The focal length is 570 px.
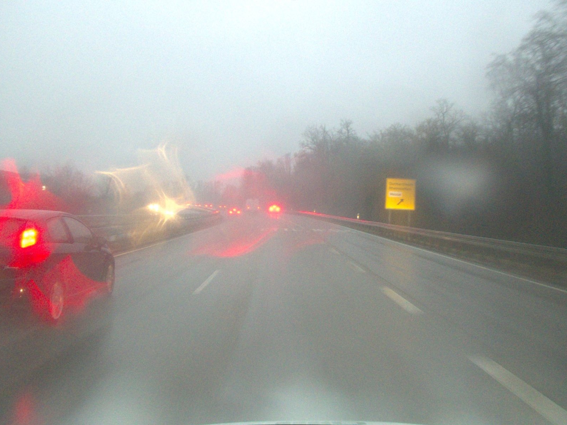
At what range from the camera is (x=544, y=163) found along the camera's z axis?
50.8 metres

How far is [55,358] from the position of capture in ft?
19.7

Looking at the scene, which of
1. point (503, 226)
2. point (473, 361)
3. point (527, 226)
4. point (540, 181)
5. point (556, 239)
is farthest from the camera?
point (540, 181)

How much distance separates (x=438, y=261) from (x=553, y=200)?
68.7 feet

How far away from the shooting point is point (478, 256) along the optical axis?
68.7 feet

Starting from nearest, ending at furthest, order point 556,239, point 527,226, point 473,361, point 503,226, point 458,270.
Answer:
1. point 473,361
2. point 556,239
3. point 527,226
4. point 503,226
5. point 458,270

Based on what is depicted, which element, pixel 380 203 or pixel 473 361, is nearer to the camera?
pixel 473 361

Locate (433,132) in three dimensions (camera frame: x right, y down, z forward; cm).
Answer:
(1132, -576, 4290)

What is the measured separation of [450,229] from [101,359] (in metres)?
39.7

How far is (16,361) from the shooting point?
565cm

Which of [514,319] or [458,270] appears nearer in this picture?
[514,319]

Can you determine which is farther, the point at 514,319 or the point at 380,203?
the point at 380,203

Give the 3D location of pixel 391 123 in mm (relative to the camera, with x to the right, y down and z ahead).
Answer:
(8193, -6428, 43237)

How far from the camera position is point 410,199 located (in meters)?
43.5

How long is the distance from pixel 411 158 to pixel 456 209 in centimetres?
498

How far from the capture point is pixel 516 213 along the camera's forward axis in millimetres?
26971

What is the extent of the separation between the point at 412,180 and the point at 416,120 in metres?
4.26

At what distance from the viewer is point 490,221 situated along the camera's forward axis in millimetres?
30337

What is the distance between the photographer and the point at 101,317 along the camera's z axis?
323 inches

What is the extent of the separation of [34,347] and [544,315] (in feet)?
24.0

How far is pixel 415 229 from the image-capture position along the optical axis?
4340cm

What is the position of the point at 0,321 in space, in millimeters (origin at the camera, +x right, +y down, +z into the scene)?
(-2890, 1058, 5898)

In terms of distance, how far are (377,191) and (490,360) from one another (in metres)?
38.3
